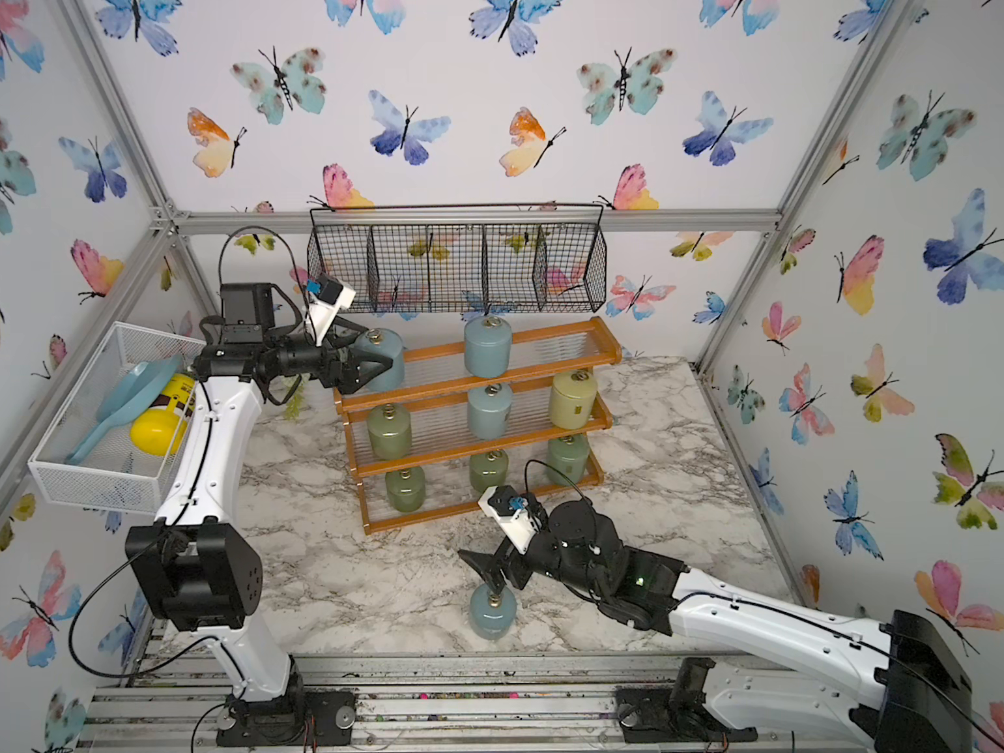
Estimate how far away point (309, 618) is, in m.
0.858
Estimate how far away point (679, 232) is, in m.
1.001
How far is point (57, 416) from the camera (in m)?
0.627
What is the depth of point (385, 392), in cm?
79.2
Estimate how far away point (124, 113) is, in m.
0.806
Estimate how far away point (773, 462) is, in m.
1.033
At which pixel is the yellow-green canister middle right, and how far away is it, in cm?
(572, 399), 87.1 cm
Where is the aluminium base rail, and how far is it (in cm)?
(499, 703), 78.0 cm
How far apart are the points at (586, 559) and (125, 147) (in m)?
0.975
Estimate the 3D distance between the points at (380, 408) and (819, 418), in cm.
78.4
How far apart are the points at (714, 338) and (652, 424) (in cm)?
27.5
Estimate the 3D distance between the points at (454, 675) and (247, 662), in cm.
37.6
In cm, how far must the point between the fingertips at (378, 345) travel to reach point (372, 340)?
1.1
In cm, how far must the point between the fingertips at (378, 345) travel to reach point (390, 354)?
2.6
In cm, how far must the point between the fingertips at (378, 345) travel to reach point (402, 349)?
3.8
